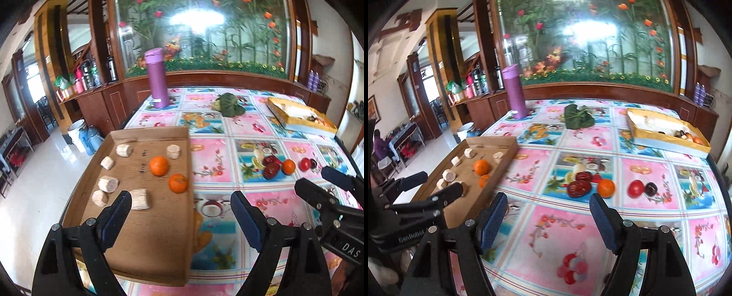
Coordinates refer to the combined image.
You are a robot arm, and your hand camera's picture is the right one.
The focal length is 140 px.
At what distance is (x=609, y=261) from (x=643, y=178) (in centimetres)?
17.7

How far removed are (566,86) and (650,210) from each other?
49.29 inches

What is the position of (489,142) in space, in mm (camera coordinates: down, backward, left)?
(-42, -387, 175)

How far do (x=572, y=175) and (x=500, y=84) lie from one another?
162.1cm

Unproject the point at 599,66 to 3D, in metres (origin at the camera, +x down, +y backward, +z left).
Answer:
(-0.844, -1.041, -0.481)

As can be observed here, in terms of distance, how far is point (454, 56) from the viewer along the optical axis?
135.8cm

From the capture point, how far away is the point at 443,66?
1.26 meters

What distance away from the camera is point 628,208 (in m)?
0.19

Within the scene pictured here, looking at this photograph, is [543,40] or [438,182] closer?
[438,182]

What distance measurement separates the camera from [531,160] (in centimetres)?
32.8

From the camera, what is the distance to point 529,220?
8.20 inches

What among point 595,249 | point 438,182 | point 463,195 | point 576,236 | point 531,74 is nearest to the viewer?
point 595,249

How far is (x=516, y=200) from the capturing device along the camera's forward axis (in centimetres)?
24.2

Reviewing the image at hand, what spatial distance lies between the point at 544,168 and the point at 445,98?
7.552 feet

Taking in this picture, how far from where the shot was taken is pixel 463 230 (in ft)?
0.21

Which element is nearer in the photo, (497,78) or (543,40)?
(543,40)

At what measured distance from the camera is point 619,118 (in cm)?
43.6
